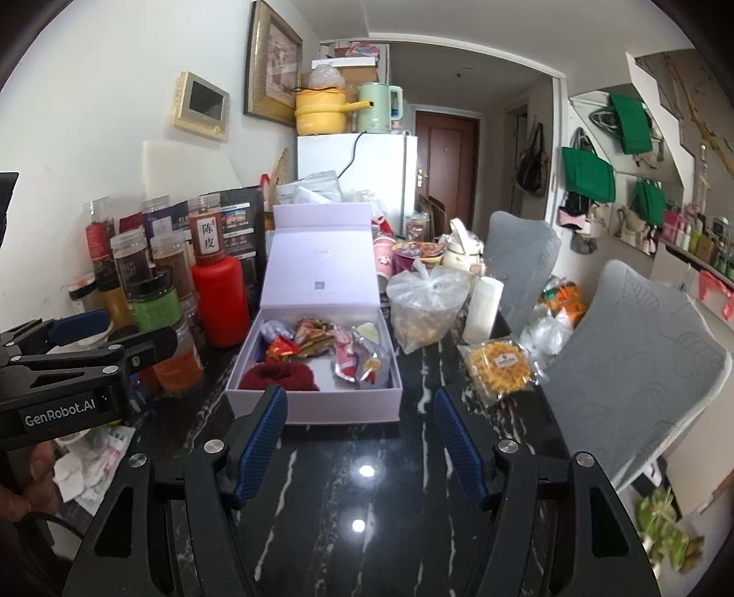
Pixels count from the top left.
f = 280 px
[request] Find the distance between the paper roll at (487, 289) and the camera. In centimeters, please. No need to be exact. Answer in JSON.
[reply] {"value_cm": 45}
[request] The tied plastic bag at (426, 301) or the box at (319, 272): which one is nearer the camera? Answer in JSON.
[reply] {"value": "tied plastic bag"}
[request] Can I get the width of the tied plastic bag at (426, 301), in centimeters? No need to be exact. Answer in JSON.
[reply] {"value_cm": 12}
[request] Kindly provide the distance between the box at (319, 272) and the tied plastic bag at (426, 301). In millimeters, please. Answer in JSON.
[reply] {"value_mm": 219}
